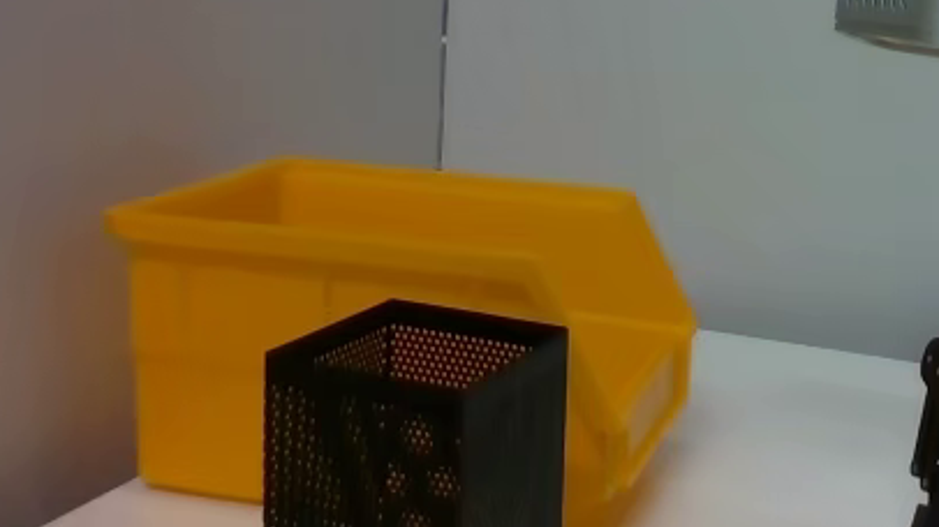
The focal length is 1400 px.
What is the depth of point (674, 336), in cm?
63.6
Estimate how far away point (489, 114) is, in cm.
90.1
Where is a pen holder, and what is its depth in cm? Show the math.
Position in the image: (412, 488)
Endpoints: (267, 470), (563, 470)
Apparent span = 563 − 267 = 296 px
Actual span ≈ 9.5 cm
Depth = focal length × actual span ÷ apparent span = 1400 × 9.5 ÷ 296 = 44.9 cm
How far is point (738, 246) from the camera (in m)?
0.88
